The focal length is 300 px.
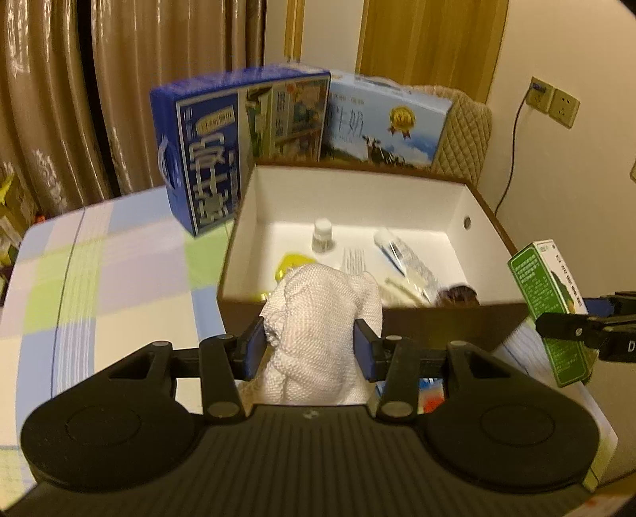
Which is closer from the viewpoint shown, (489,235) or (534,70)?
(489,235)

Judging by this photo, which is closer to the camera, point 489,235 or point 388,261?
point 489,235

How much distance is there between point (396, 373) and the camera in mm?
77

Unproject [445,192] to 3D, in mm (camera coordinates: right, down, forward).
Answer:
(218, -97, 440)

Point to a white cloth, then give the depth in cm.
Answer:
(322, 330), 13.2 cm

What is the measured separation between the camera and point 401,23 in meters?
0.497

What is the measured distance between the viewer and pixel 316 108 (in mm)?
466

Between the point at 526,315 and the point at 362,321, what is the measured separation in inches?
10.16

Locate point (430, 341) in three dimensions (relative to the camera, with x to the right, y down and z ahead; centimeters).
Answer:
(12.8, 9.4, 28.7)

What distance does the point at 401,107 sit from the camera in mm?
447

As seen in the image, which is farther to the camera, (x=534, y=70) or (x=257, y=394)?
(x=534, y=70)

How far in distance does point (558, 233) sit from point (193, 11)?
1602 mm

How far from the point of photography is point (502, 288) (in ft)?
1.090

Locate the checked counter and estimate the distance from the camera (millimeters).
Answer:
(99, 286), 355 millimeters

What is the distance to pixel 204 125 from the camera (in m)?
0.341

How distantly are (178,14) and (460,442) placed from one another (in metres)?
1.469

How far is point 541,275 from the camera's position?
0.170 m

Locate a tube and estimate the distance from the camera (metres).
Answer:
(402, 255), 0.427 metres

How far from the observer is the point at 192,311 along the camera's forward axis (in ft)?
1.150

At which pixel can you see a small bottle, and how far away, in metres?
(322, 236), 0.419 metres

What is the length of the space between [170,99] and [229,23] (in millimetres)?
1036

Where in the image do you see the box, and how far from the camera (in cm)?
(358, 199), 45.2 cm
